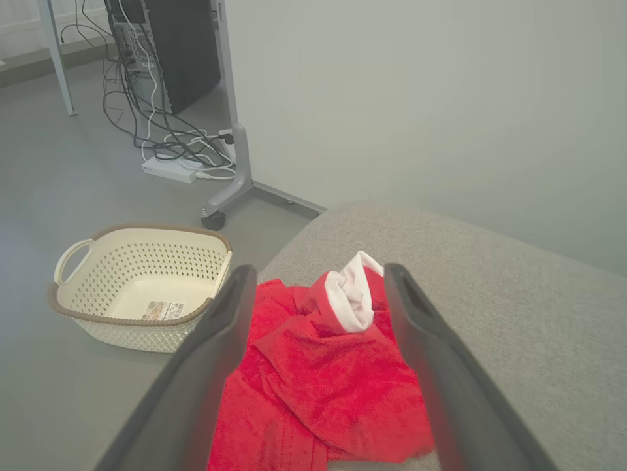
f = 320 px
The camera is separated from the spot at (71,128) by 128.5 cm.
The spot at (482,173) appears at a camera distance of 61.2 cm.
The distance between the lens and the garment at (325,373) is 20.3 cm.
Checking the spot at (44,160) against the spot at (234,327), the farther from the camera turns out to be the spot at (44,160).
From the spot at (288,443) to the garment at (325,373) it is 4.4 cm.
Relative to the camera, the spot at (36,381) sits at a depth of 57.4 cm.
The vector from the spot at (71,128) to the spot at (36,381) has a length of 109.9 cm.
